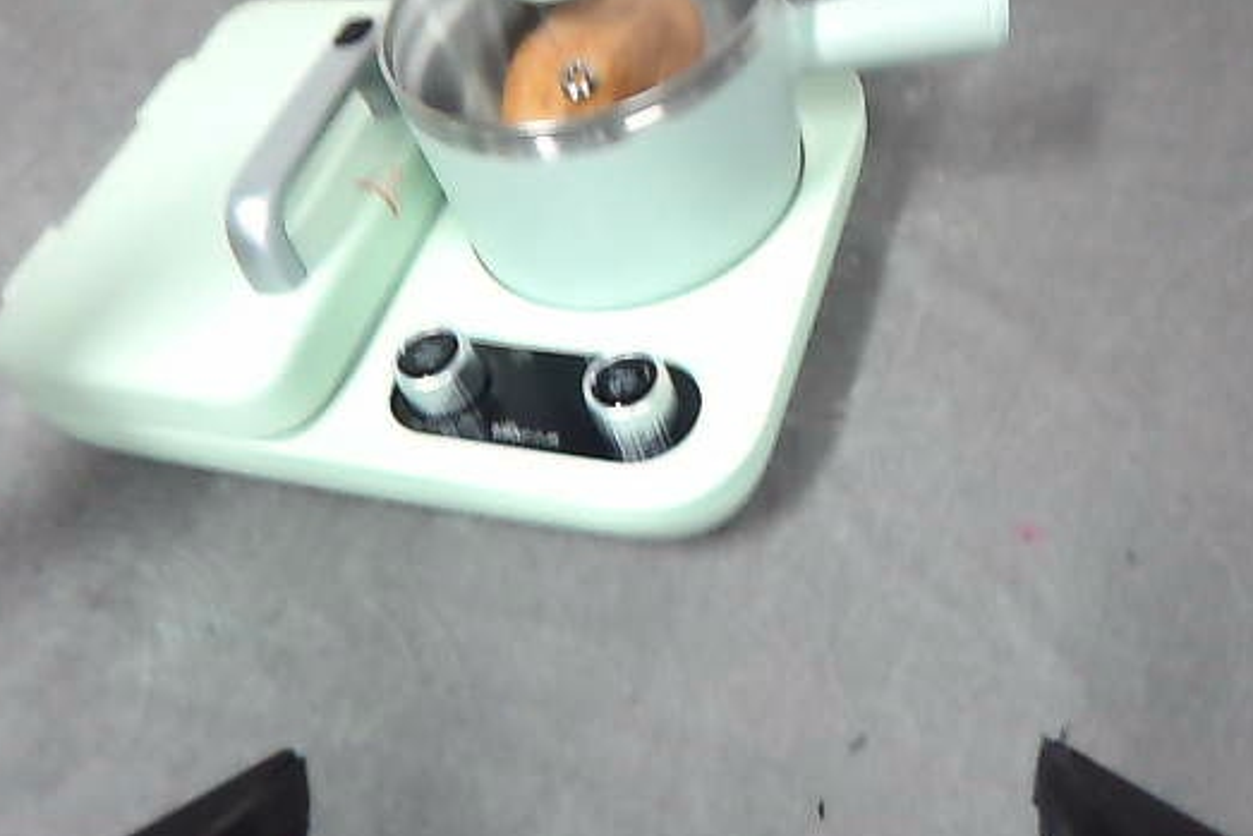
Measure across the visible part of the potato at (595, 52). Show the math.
Actual span ≈ 8.3 cm
Endpoints: (502, 97), (696, 4)
Span in pixels = √((696 - 502)² + (97 - 4)²) = 215 px
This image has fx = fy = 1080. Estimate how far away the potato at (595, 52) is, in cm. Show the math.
Distance from the camera = focal length × actual span / span in pixels = 1080 × 8.3 / 215 = 41.7 cm
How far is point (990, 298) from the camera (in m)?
0.48
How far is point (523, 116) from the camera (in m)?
0.41
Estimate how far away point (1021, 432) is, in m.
0.44
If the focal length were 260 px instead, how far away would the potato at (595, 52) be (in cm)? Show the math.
Distance from the camera = focal length × actual span / span in pixels = 260 × 8.3 / 215 = 10.0 cm
